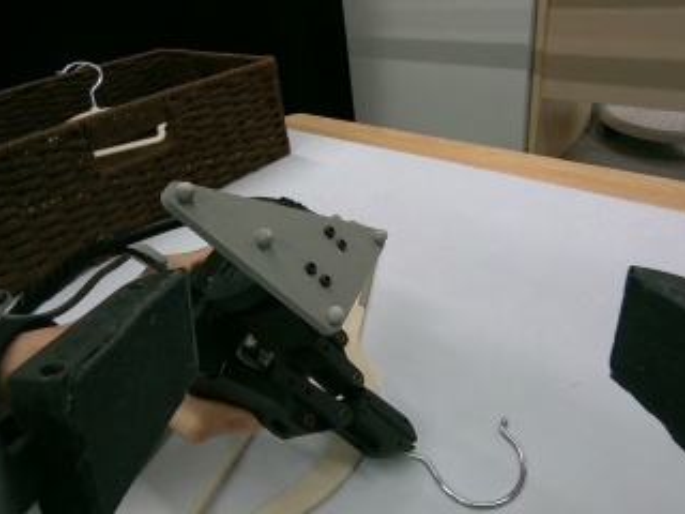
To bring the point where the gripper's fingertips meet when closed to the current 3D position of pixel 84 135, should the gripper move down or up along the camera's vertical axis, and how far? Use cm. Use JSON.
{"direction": "up", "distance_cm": 11.5}

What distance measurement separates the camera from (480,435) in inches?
9.76

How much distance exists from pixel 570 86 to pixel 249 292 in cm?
148.8

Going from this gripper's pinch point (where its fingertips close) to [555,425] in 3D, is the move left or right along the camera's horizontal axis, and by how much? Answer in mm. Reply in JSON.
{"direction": "right", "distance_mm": 101}

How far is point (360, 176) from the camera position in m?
0.520

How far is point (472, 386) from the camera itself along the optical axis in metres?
0.275

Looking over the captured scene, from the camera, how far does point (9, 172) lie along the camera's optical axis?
39.3cm

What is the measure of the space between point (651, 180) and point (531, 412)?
33.5 cm

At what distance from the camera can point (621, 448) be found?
22.9 centimetres

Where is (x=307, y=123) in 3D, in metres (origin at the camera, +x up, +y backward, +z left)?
(0.205, -0.715, 0.053)

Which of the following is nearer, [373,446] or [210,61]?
[373,446]

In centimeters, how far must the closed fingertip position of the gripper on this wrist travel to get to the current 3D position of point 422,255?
27.9

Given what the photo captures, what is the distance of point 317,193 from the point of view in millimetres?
503

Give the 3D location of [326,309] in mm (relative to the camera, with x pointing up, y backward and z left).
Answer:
(-18, -161, 5)

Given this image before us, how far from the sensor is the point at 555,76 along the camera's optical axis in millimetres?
1373

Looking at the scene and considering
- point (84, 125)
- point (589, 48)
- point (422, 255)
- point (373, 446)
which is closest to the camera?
point (373, 446)

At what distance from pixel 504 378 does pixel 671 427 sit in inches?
8.06

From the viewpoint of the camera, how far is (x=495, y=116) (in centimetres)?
154.1

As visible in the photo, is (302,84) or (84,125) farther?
(302,84)

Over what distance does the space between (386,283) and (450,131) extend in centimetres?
143.9

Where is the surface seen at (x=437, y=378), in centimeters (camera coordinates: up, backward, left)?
(-7.4, -28.3, -5.9)

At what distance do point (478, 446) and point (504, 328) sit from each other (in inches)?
3.54

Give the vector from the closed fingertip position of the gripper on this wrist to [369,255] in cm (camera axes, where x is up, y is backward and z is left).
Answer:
(0.7, -7.5, 0.2)

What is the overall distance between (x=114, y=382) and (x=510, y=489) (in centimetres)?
21.6

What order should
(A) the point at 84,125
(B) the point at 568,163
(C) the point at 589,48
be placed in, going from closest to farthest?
(A) the point at 84,125, (B) the point at 568,163, (C) the point at 589,48

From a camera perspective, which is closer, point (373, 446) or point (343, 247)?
point (343, 247)

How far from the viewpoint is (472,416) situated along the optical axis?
25.8cm
